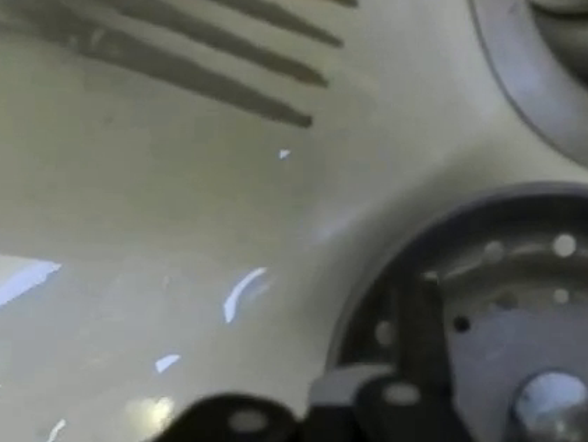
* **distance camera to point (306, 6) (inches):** 6.8
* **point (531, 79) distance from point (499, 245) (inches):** 1.3
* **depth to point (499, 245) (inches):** 7.4
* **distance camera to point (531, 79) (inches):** 7.7
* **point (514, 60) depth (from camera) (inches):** 7.6
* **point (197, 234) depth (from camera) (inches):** 7.0
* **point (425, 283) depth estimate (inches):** 6.3
